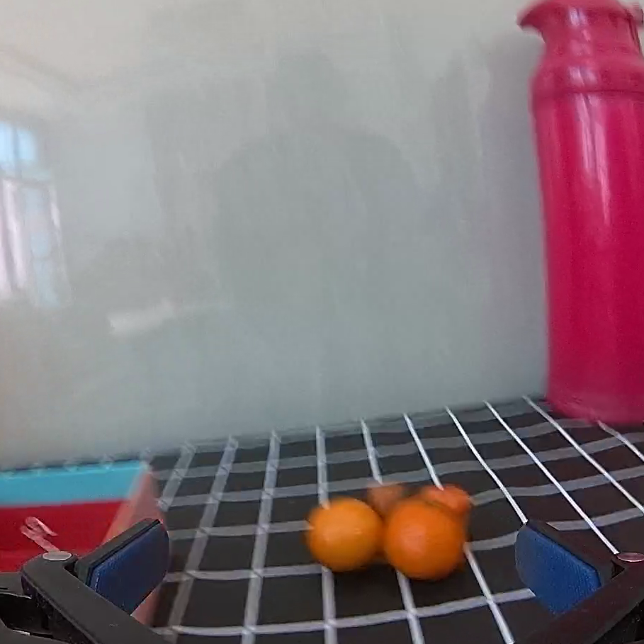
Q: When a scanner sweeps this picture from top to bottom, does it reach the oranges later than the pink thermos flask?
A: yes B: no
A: A
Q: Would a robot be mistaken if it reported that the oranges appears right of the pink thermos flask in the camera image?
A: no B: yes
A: B
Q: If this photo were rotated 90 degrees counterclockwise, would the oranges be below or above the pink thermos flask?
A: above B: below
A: B
